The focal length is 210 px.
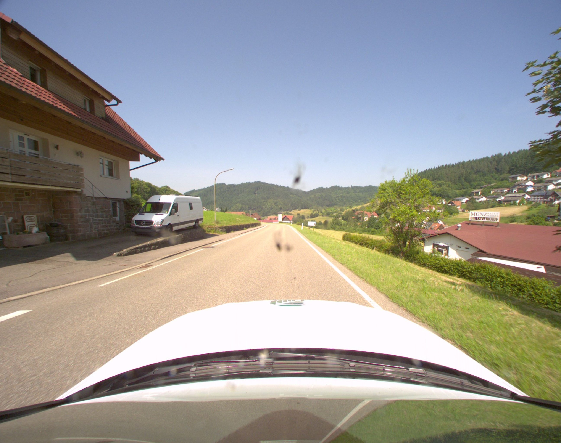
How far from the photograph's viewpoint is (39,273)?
5.88 m

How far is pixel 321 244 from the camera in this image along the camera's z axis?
40.0 ft

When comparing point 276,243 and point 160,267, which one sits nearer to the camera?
point 160,267

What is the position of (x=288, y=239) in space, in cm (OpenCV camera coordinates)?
(30, 149, 1603)

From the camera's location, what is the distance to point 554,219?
13.9 feet

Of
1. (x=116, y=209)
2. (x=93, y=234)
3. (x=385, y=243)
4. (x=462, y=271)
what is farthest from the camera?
(x=385, y=243)

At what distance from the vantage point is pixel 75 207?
33.1ft

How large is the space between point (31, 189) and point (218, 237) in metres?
11.5

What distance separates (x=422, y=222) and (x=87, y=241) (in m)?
21.1

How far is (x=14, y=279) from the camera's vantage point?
211 inches

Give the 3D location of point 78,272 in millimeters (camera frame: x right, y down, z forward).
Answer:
(-6164, 1536, 6285)

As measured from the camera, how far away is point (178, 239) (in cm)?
1344

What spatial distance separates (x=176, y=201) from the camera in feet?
46.0

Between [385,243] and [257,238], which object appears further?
[385,243]

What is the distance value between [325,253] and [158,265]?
6721mm

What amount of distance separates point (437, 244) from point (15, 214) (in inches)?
1670

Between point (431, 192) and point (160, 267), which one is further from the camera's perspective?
point (431, 192)

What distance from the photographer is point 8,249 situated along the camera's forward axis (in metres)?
7.92

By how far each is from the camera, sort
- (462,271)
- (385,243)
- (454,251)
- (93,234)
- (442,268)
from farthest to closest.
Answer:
(454,251), (385,243), (442,268), (462,271), (93,234)

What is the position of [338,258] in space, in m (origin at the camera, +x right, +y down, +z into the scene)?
(2.06, 1.44, 7.96)

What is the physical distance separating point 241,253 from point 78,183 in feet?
31.1

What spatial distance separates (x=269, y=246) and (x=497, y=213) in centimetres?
3864

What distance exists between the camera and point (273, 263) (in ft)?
24.7
